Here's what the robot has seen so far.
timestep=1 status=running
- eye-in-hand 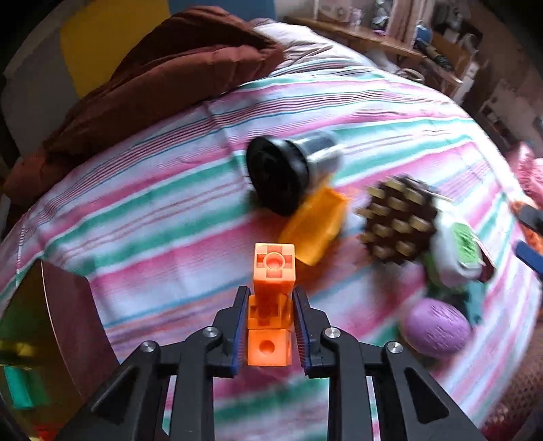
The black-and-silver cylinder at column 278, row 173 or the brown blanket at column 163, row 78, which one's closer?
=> the black-and-silver cylinder
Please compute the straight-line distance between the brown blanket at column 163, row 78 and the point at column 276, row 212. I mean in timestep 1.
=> 198 mm
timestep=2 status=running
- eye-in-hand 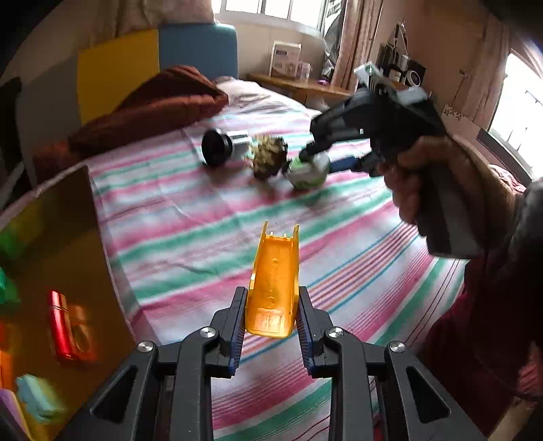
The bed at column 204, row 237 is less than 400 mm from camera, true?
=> yes
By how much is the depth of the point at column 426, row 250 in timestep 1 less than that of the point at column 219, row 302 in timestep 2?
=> 51 mm
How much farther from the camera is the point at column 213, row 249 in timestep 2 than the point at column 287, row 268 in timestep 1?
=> 98 mm
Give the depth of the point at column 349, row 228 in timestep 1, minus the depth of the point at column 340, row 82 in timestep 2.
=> -1040 mm
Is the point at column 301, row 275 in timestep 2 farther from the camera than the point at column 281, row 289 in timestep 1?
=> yes
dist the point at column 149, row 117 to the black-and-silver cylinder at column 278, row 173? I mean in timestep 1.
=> 190 mm
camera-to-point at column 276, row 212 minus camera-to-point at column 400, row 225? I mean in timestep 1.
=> 40 mm
